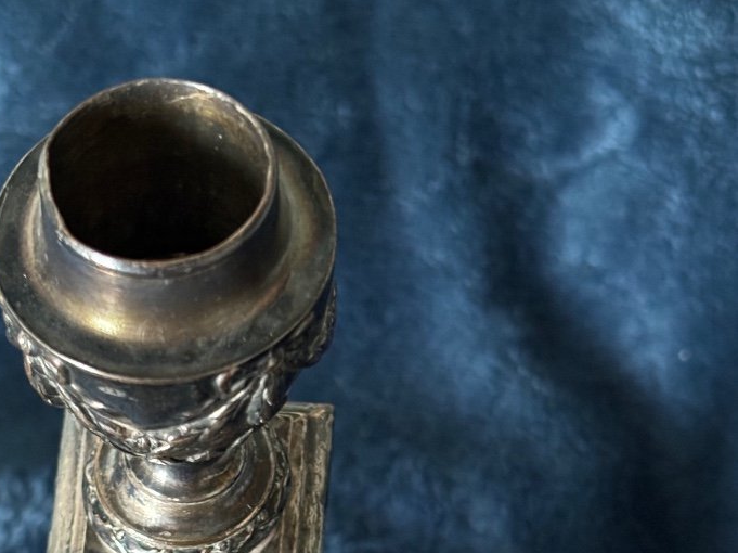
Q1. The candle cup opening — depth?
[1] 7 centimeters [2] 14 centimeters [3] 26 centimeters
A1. 3

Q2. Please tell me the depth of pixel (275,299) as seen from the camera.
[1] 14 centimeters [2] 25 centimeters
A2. 2

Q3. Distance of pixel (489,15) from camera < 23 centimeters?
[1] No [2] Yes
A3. 1

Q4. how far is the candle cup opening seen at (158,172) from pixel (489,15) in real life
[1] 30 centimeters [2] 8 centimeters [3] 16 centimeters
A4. 3

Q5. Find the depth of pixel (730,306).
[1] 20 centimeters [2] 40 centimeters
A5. 2

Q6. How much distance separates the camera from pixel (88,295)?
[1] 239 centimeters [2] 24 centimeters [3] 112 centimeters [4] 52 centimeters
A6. 2

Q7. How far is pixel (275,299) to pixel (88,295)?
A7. 2 centimeters

